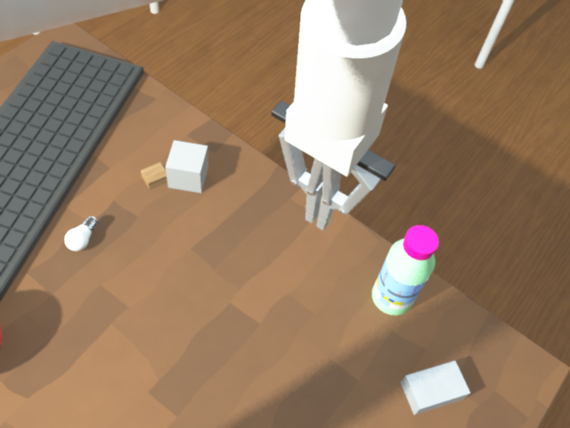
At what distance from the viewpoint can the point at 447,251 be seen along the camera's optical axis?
1.631 metres

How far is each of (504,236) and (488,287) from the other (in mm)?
171

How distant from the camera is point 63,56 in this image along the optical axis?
79.2 cm

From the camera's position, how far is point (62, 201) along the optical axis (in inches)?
27.21

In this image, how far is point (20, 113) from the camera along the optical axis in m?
0.736

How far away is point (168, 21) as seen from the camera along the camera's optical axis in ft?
6.640

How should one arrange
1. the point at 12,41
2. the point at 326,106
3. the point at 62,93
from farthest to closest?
the point at 12,41
the point at 62,93
the point at 326,106

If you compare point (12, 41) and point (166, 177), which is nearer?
point (166, 177)

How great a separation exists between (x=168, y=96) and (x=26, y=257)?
273 mm

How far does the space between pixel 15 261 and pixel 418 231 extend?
408 mm

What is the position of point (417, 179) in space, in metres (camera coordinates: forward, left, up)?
(1.751, -0.376, 0.098)

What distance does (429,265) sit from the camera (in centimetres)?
57.7

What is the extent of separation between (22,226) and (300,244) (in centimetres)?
29.9

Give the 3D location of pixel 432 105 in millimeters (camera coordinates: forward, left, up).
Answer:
(1912, -458, 336)

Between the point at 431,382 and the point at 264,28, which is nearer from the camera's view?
the point at 431,382

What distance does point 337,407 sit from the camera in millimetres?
594

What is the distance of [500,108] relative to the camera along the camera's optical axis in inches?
75.91
